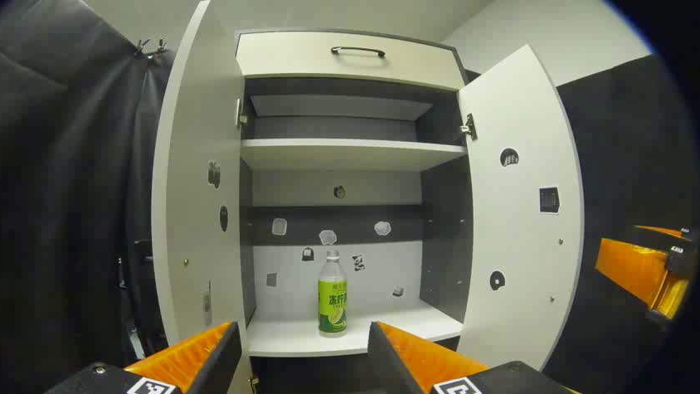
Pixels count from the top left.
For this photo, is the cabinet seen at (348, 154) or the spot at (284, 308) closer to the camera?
cabinet seen at (348, 154)
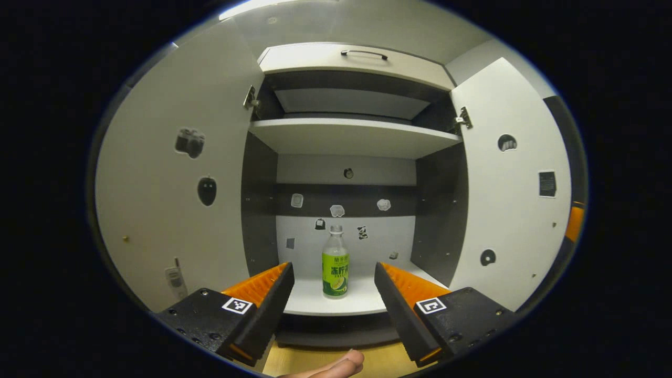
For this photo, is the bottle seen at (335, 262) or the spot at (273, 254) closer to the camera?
bottle seen at (335, 262)
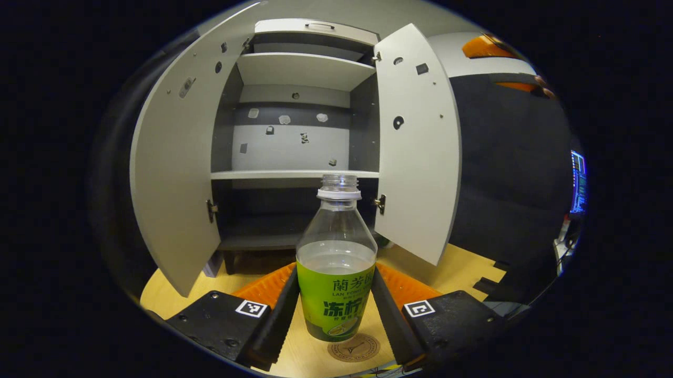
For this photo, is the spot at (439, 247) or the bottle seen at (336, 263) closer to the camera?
bottle seen at (336, 263)
